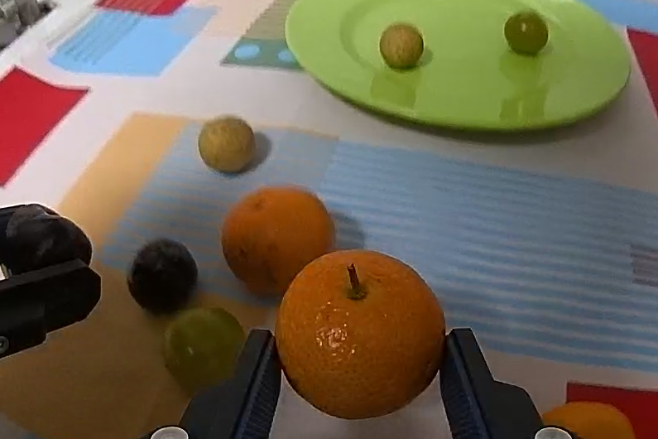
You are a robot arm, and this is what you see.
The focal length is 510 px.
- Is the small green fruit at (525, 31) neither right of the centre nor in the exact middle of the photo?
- no
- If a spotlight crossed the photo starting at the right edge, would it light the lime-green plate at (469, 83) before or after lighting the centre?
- before
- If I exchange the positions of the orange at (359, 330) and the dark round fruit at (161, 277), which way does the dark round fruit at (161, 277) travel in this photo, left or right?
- right
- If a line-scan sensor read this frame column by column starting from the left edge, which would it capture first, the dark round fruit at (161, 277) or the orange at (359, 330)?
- the dark round fruit
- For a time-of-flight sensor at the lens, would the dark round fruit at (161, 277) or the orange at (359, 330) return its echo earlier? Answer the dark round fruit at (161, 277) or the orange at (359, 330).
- the orange
